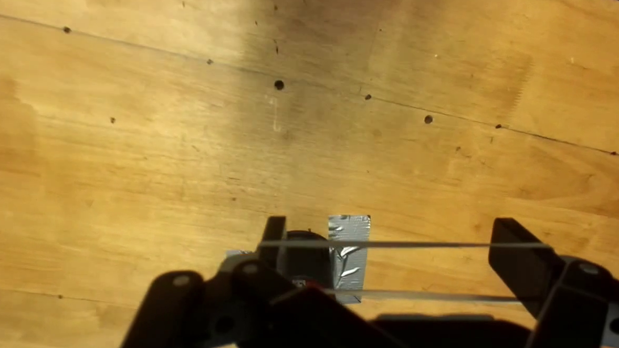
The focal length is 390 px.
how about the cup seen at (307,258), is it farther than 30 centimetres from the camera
Yes

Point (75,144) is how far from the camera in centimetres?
Roughly 39.3 centimetres

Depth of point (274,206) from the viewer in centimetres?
Roughly 42.9 centimetres

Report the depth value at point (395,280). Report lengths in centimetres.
Roughly 47.5 centimetres

